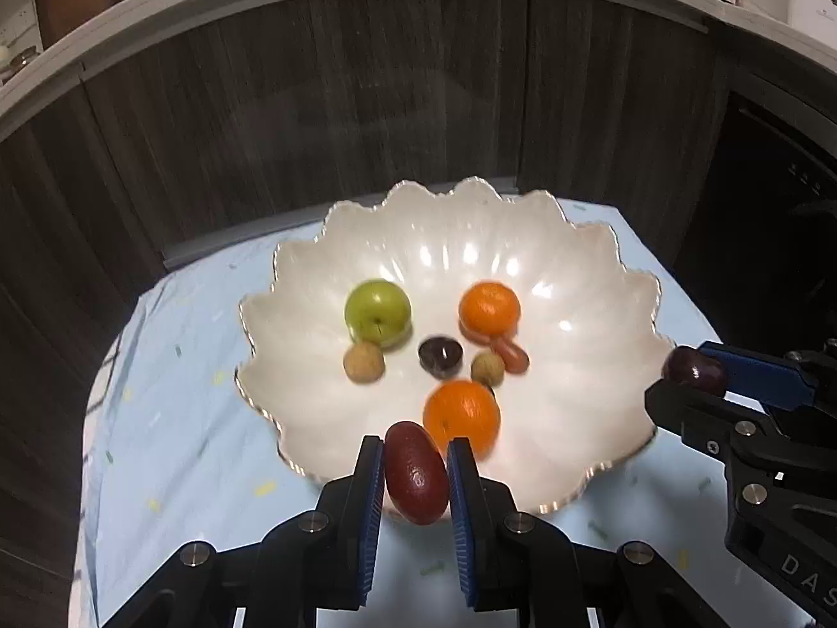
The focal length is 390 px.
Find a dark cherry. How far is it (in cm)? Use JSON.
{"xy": [441, 354], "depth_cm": 26.4}
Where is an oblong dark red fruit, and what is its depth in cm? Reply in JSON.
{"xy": [414, 480], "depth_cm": 11.2}
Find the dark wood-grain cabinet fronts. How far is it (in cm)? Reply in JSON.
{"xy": [356, 107], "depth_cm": 43.6}
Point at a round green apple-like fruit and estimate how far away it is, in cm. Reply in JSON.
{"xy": [377, 312], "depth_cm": 26.9}
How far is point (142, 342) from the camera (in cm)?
31.8
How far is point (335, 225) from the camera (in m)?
0.31
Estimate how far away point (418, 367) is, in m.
0.28
